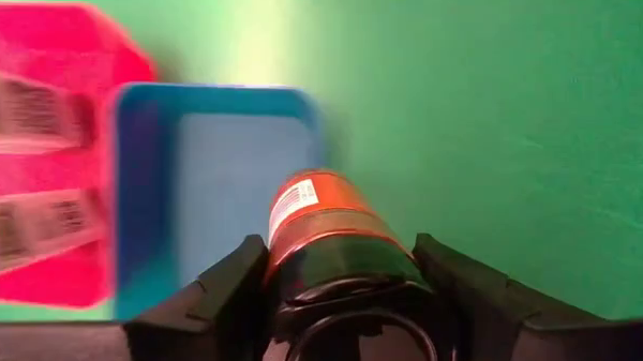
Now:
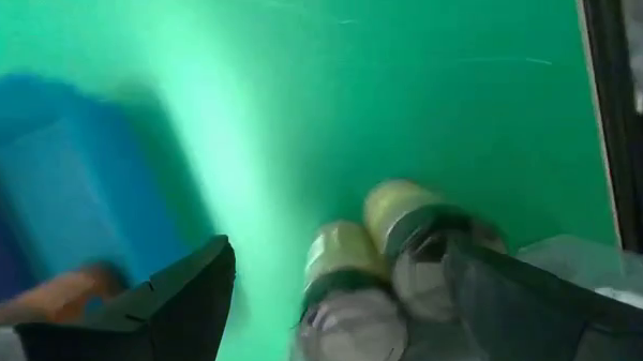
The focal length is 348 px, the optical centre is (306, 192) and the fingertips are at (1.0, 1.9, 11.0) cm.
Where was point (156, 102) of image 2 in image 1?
[341, 131]
